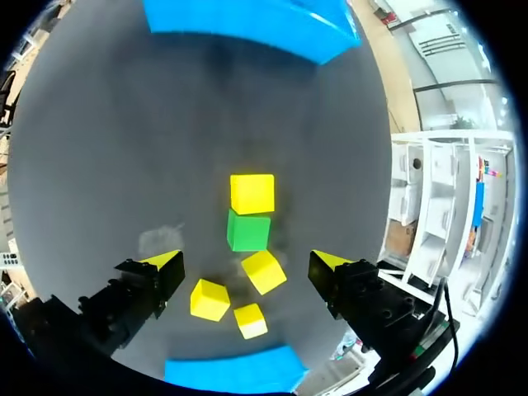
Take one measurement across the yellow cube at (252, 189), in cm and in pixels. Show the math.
Actual size ≈ 3.0 cm
Edges: (252, 173), (252, 214)
Apparent size = 214 - 173 = 41 px
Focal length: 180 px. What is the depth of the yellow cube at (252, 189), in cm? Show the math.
Depth = focal length * actual size / apparent size = 180 * 3.0 / 41 = 13.2 cm
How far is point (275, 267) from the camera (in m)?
0.14
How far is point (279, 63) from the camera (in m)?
0.15
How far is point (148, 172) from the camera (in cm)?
13.2
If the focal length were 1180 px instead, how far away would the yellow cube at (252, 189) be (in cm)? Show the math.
Depth = focal length * actual size / apparent size = 1180 * 3.0 / 41 = 86.3 cm
